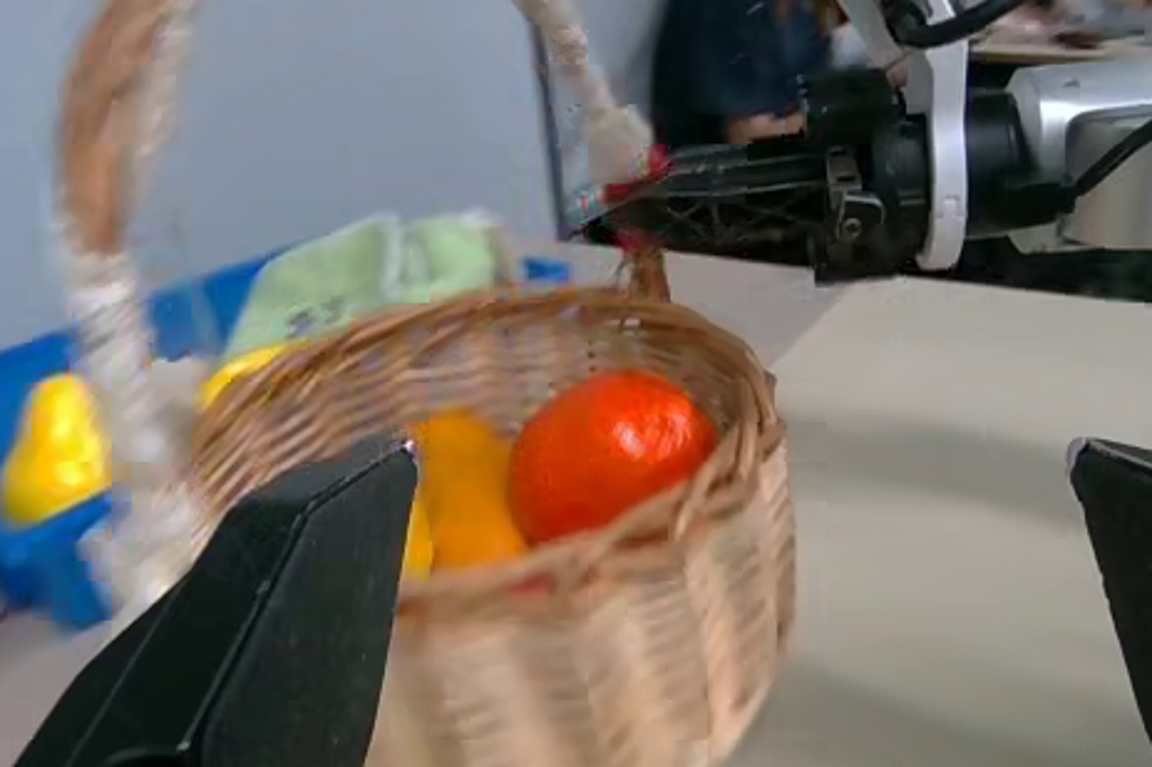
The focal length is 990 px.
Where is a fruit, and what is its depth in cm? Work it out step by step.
Pixel: (621, 435)
Opposite edges: (510, 500), (689, 398)
Apparent span = sqrt((689 - 510)**2 + (500 - 398)**2) = 206 px
Actual span ~ 7.0 cm
Depth = focal length * actual span / apparent span = 990 * 7.0 / 206 = 33.6 cm
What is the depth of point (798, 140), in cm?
34.4
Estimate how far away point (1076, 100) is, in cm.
31.5
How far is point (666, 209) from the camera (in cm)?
35.5
